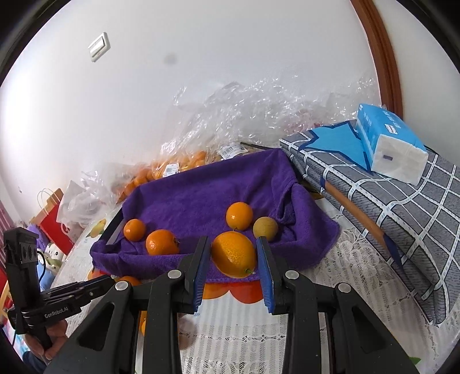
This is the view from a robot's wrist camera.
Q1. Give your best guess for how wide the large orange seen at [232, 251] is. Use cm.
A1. 2.8 cm

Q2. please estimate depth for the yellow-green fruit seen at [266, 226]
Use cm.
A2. 17.7 cm

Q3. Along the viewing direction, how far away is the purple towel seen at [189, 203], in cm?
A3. 30.7 cm

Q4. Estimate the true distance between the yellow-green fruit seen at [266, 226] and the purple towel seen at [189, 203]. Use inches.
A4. 6.8 in

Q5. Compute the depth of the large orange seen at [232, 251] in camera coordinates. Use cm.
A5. 10.9 cm

